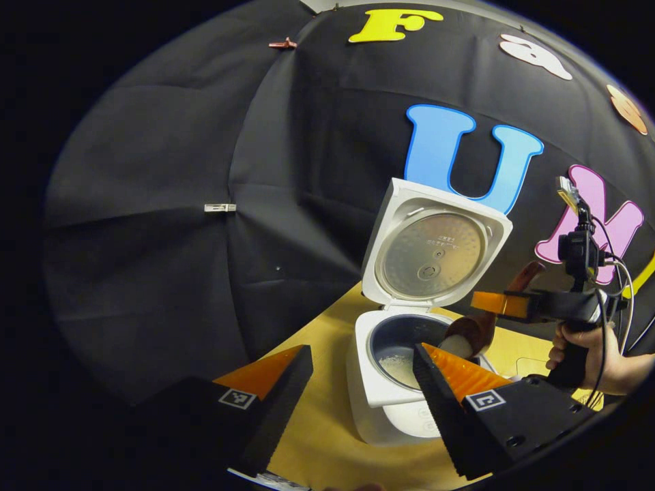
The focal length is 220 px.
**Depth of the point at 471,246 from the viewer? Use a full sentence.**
From the lens, the point at 471,246 is about 321 millimeters away.

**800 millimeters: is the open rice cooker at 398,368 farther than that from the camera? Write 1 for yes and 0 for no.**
0

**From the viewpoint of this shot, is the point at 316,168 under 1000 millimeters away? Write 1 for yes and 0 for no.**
1

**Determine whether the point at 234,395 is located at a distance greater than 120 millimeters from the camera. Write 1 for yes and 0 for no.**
0

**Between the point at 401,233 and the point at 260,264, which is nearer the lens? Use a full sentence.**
Of the point at 260,264 and the point at 401,233, nearest the camera position is the point at 401,233.

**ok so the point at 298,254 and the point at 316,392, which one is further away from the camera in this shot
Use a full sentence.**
Looking at the point at 298,254 and the point at 316,392, the one further back is the point at 298,254.

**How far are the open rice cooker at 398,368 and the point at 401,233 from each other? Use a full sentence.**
The actual distance between the open rice cooker at 398,368 and the point at 401,233 is close to 306 millimeters.

